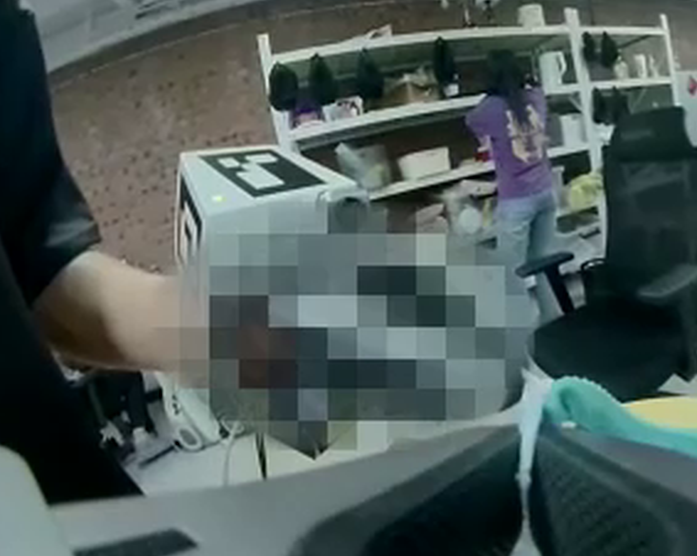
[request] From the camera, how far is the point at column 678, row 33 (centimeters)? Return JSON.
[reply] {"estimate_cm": 240.0}
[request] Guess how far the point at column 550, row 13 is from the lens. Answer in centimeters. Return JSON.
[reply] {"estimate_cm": 243.5}
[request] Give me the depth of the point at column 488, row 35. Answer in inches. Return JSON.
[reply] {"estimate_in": 77.6}
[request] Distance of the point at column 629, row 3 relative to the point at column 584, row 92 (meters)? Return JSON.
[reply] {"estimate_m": 1.792}
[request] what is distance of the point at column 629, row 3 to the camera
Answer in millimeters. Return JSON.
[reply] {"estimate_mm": 2366}
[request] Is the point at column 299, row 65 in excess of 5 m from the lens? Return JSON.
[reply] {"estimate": false}
